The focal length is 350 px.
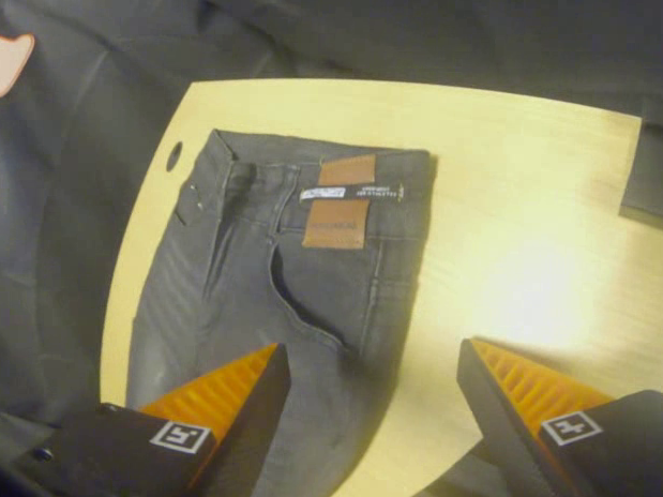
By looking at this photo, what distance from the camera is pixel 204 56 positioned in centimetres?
70.6

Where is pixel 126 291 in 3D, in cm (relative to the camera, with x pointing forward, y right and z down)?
(56.6, -37.7, 9.4)

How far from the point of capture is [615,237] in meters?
0.112

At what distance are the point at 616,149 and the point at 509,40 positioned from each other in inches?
17.63

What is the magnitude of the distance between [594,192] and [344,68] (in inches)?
28.71

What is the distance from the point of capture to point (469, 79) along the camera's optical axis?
564mm

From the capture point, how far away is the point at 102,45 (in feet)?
1.772

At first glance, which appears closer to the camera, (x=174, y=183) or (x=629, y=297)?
(x=629, y=297)

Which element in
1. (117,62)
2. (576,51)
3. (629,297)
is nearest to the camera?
(629,297)

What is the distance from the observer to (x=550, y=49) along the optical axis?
37.9 cm

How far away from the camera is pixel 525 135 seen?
0.148 meters

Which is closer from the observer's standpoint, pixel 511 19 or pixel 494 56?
pixel 511 19

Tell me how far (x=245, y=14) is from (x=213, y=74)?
8.58 inches

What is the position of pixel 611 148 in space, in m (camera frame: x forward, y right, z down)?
(0.116, 0.125, -0.050)

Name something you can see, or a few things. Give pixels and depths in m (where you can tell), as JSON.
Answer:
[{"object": "jeans", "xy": [242, 282]}, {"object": "tabletop", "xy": [541, 260], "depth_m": 0.134}]

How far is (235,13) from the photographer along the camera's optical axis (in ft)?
1.889

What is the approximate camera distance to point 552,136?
13.8 centimetres

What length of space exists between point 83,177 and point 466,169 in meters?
0.857
